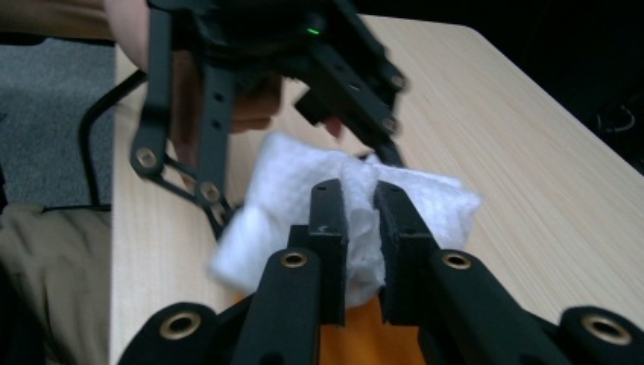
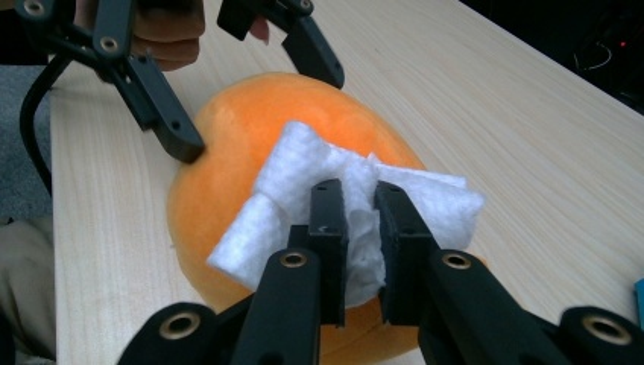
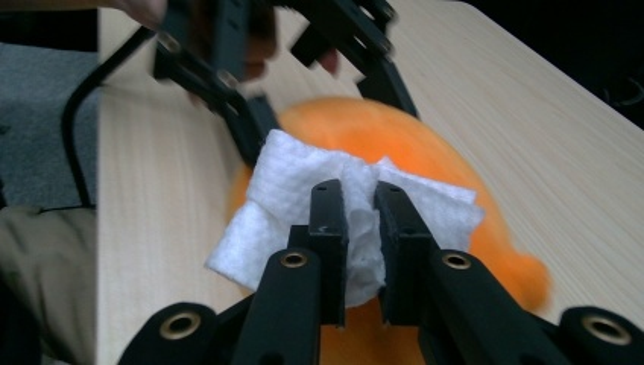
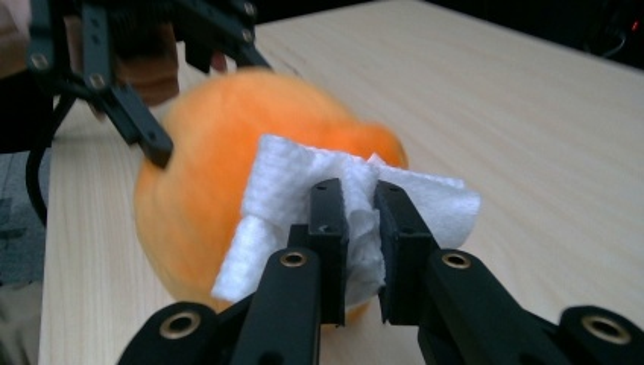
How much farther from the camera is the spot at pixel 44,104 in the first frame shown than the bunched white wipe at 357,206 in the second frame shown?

102.9 cm

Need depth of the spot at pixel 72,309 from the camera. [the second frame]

17.5 cm

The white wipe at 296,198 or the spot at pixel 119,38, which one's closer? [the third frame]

the white wipe at 296,198

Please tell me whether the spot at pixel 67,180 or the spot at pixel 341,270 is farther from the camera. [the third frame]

the spot at pixel 67,180

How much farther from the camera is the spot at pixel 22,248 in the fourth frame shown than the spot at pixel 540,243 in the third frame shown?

79.6 cm

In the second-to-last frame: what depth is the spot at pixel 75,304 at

26.3 cm

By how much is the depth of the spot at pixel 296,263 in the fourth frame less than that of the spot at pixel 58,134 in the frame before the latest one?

101.6 cm

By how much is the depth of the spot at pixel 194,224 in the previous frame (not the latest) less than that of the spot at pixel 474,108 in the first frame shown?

21.8 cm

